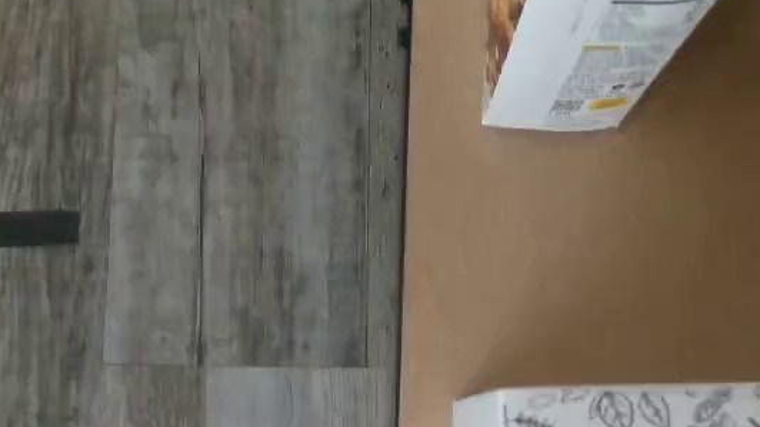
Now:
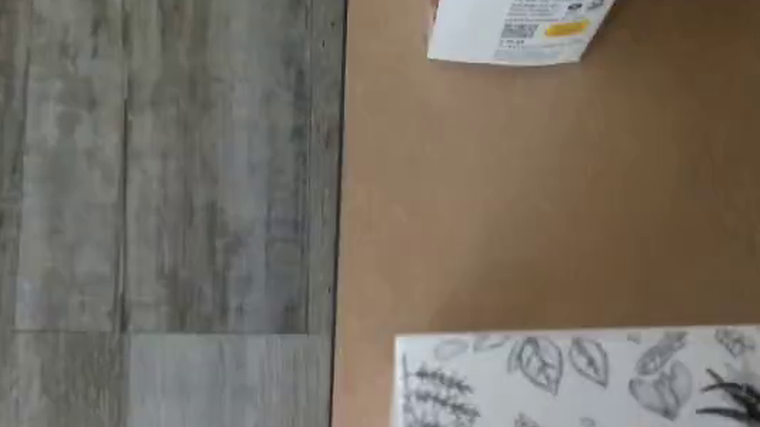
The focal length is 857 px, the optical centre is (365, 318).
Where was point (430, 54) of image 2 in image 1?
[485, 121]
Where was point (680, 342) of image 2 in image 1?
[727, 396]
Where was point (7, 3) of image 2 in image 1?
[95, 68]
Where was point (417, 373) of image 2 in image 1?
[516, 419]
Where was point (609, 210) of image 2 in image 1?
[646, 259]
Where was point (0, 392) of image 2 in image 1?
[90, 419]
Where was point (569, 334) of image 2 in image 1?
[636, 389]
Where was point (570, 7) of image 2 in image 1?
[614, 87]
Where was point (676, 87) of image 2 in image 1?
[706, 149]
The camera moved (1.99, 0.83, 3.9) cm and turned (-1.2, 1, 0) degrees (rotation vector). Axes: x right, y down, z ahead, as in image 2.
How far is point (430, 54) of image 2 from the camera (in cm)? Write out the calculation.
Same point in image 1: (485, 121)
Lens distortion: small
Without the rotation = (485, 121) rotated by (1.2, -1, 0) degrees = (470, 102)
Shift in y = 102 − 54 = 48 px
Pixels from centre = 102 − 318 = -216 px
Depth = (focal length × move down − pixels from centre × move ahead) ÷ shift = (857 × 0.83 − (-216) × 3.9) ÷ 48 = (711.31 − (-842.4)) ÷ 48 = 1553.71 ÷ 48 = 32.4 cm
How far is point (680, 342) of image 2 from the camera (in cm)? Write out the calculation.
Same point in image 1: (727, 396)
Lens distortion: small
Without the rotation = (727, 396) rotated by (1.2, -1, 0) degrees = (709, 377)
Shift in y = 377 − 342 = 35 px
Pixels from centre = 377 − 318 = 59 px
Depth = (focal length × move down − pixels from centre × move ahead) ÷ shift = (857 × 0.83 − 59 × 3.9) ÷ 35 = (711.31 − 230.1) ÷ 35 = 481.21 ÷ 35 = 13.7 cm
